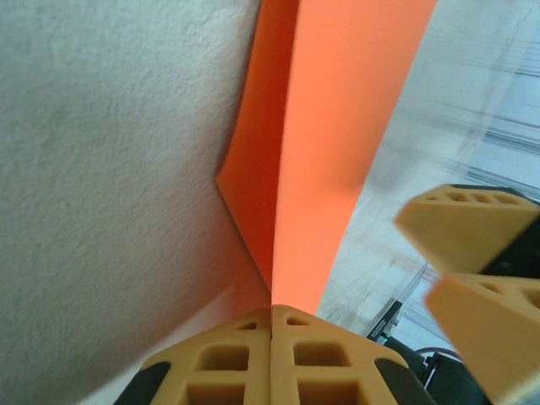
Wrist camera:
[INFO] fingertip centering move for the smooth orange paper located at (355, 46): right 2.7 cm, then up 7.0 cm
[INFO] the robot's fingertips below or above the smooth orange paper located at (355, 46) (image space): below
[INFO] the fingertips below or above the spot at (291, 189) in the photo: below
